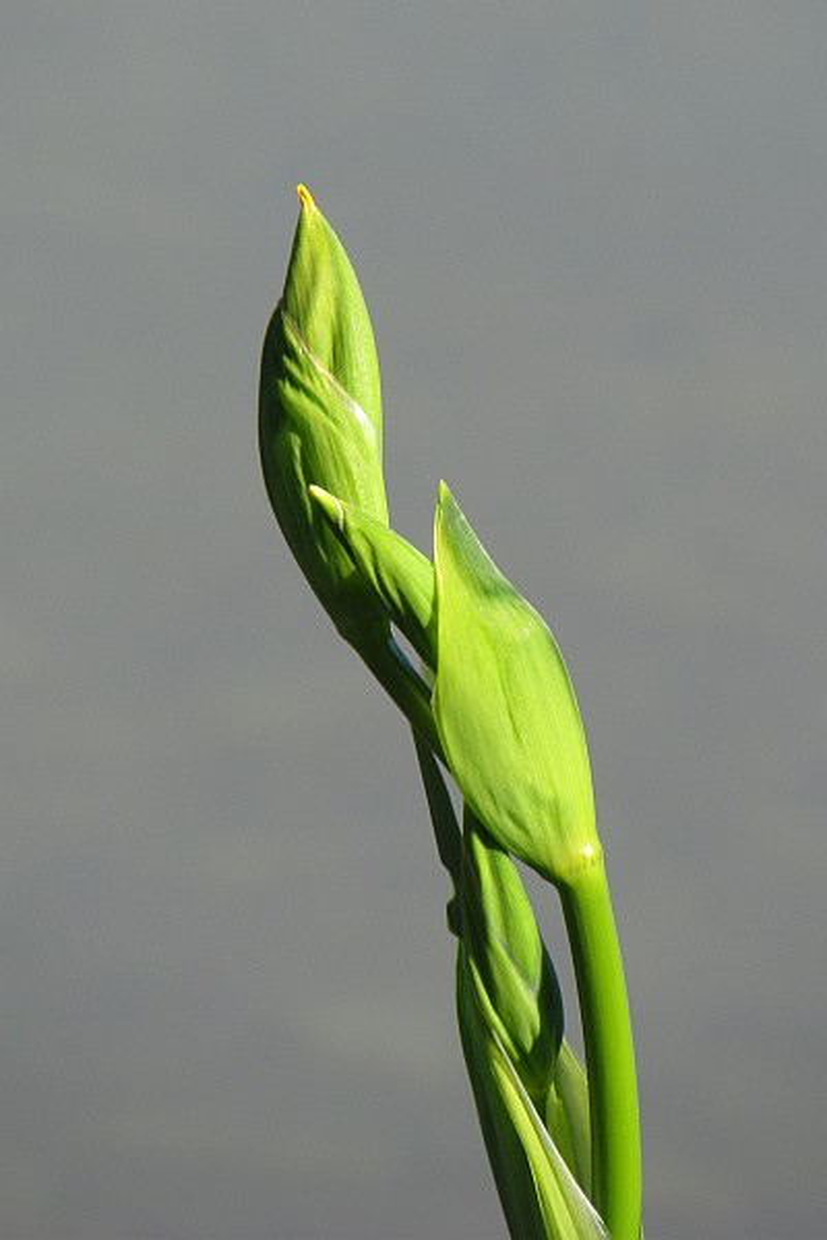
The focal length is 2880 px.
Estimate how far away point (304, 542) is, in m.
0.460
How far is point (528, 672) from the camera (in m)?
0.455
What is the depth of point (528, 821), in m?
0.453
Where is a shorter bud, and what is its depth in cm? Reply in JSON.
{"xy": [509, 711], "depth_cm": 45.3}
